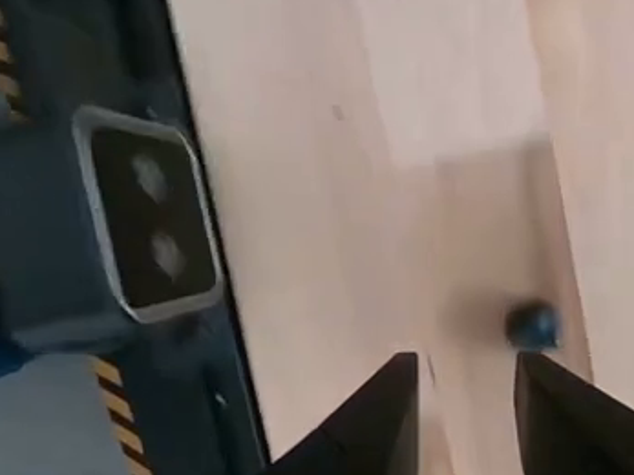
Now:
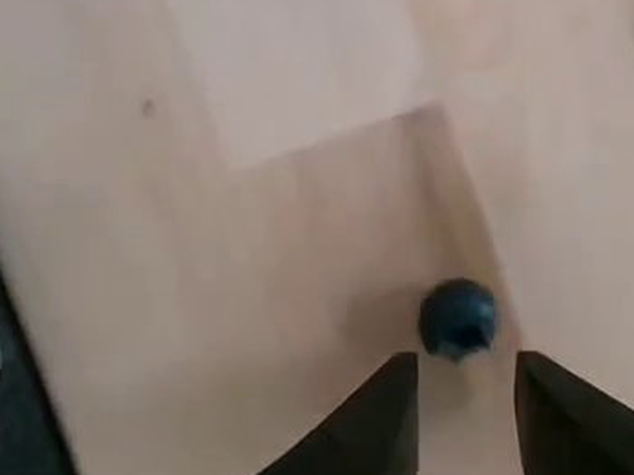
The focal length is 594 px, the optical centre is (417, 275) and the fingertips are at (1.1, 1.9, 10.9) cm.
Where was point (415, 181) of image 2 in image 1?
[524, 206]
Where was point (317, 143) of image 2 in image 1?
[457, 155]
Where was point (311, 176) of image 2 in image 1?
[450, 184]
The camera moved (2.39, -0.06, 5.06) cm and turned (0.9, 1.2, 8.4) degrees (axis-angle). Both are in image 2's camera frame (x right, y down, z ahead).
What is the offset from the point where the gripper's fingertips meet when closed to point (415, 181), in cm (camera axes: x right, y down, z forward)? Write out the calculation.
In image 1: (524, 206)
Lens distortion: small
With the camera's turn undone = (524, 206) rotated by (-0.9, -1.2, -8.4) degrees = (501, 202)
Shift in x = 501 - 415 = 86 px
Pixels from centre = 501 - 417 = 84 px
Depth = (focal length * move right - pixels from centre * move ahead) / shift = (594 * 2.39 - 84 * 5.06) / 86 = (1419.66 - 425.04) / 86 = 994.62 / 86 = 11.6 cm
Right of the camera = (x - centre x) * depth / focal length = (415 - 417) * 11.6 / 594 = 0.0 cm
Down from the camera = (y - centre y) * depth / focal length = (181 - 275) * 11.6 / 594 = -1.8 cm
From the fingertips = (right, down, depth) - fingertips = (0.0, -1.8, 11.6) - (1.1, 1.9, 10.9) = (-1.1, -3.7, 0.7) cm
Between the fingers? no
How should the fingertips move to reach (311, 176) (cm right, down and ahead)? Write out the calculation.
In image 1: (450, 184)
Lens distortion: small
With the camera's turn undone = (450, 184) rotated by (-0.9, -1.2, -8.4) degrees = (425, 191)
Shift in x = 425 - 311 = 114 px
Pixels from centre = 425 - 417 = 8 px
Depth = (focal length * move right - pixels from centre * move ahead) / shift = (594 * 2.39 - 8 * 5.06) / 114 = (1419.66 - 40.48) / 114 = 1379.18 / 114 = 12.1 cm
Right of the camera = (x - centre x) * depth / focal length = (311 - 417) * 12.1 / 594 = -2.2 cm
Down from the camera = (y - centre y) * depth / focal length = (176 - 275) * 12.1 / 594 = -2.0 cm
From the fingertips = (right, down, depth) - fingertips = (-2.2, -2.0, 12.1) - (1.1, 1.9, 10.9) = (-3.3, -3.9, 1.2) cm
Between the fingers? no
